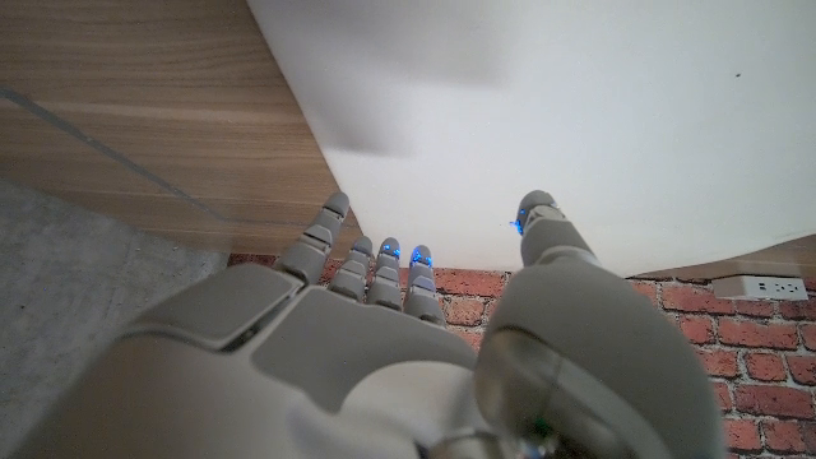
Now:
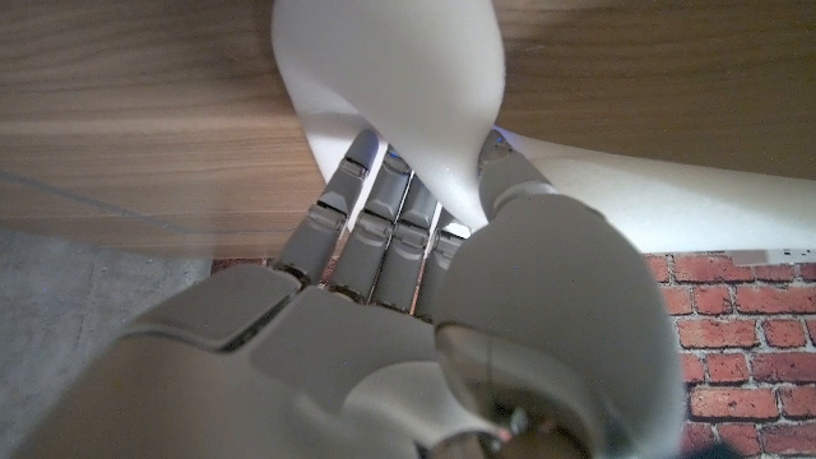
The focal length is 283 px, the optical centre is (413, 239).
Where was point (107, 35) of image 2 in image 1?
[232, 51]
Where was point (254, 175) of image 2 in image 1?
[294, 164]
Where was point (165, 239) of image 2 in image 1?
[197, 225]
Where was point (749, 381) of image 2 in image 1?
[732, 411]
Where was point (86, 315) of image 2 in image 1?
[116, 289]
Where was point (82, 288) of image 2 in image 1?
[117, 264]
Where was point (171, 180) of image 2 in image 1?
[227, 164]
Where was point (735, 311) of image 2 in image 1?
[717, 342]
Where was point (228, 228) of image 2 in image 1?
[257, 218]
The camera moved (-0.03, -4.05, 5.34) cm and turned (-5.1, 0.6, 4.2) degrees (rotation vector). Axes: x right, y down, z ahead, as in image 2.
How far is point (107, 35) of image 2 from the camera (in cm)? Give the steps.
Same point in image 1: (232, 51)
Lens distortion: small, but non-square pixels can throw off triangulation
Estimated depth ≈ 11.7 cm
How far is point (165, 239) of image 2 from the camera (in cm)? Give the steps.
Same point in image 1: (197, 225)
Lens distortion: small
Without the rotation = (197, 225) rotated by (5.1, -0.6, -4.2) degrees = (190, 216)
Parallax in x = 190 - 165 = 25 px
Pixels from centre = 190 - 413 = -223 px
Depth = (focal length · move right - pixels from centre · move ahead) / parallax = (283 · (-0.03) - (-223) · 5.34) / 25 = (-8.49 - (-1190.82)) / 25 = 1182.33 / 25 = 47.3 cm
